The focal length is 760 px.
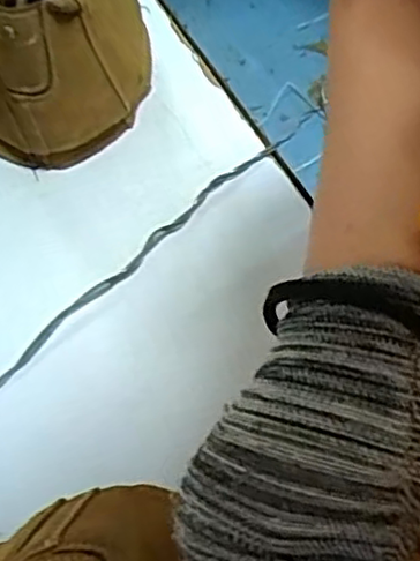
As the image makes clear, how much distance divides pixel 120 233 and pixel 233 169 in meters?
0.107

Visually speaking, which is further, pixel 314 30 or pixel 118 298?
pixel 314 30

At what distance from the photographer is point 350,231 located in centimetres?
24.2

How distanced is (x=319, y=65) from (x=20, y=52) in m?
1.262

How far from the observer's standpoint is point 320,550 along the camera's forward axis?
204 millimetres

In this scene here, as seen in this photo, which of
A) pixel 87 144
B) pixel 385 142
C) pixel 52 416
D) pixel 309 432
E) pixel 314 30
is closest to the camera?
pixel 309 432

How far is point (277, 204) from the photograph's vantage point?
0.621 metres

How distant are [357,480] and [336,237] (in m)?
0.082

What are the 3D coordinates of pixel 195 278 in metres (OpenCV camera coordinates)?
(-0.010, -0.001, 0.598)

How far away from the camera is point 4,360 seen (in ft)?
1.927

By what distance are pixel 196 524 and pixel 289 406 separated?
0.138ft

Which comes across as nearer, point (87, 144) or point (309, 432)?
point (309, 432)

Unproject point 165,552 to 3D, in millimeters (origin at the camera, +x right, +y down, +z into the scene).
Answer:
(-16, 101, 282)

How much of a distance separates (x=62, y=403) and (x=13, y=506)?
7.8 centimetres

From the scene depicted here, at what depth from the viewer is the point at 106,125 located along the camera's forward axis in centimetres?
64.0

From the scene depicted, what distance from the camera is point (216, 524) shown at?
21.1 cm

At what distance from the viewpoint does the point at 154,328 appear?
1.917ft

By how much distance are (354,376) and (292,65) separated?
5.303 feet

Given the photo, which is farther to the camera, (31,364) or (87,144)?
(87,144)

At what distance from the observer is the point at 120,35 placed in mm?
625

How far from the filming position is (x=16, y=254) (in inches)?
24.20

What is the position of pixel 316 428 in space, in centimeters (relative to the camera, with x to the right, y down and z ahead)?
(3.0, 4.1, 20.8)

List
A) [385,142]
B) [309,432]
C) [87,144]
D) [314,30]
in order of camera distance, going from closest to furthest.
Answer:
[309,432] < [385,142] < [87,144] < [314,30]
